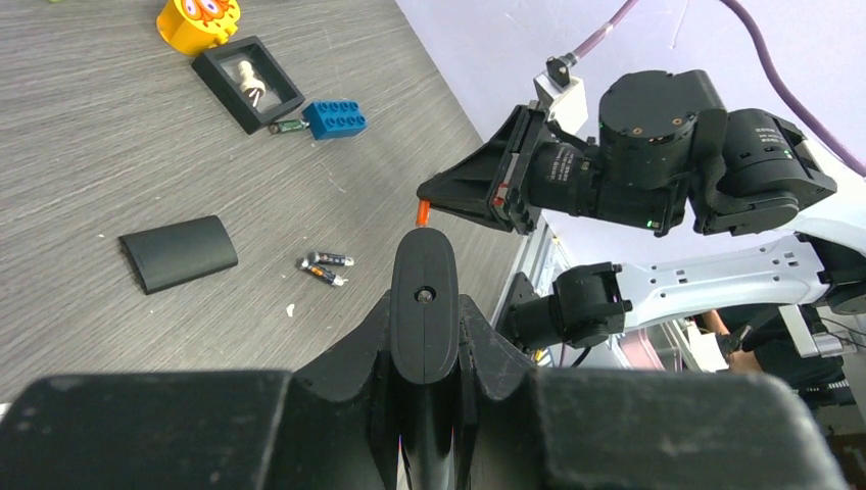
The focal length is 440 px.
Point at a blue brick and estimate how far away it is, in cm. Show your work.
Pixel: (335, 117)
Endpoints: (332, 101), (336, 137)
Span in pixels = sqrt((336 - 332)^2 + (137 - 101)^2) = 36 px
Physical span: about 3.6 cm
Depth = focal length * physical span / span in pixels = 440 * 3.6 / 36 = 44.0 cm
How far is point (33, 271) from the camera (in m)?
0.229
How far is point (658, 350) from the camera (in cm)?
106.2
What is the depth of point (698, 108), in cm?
25.4
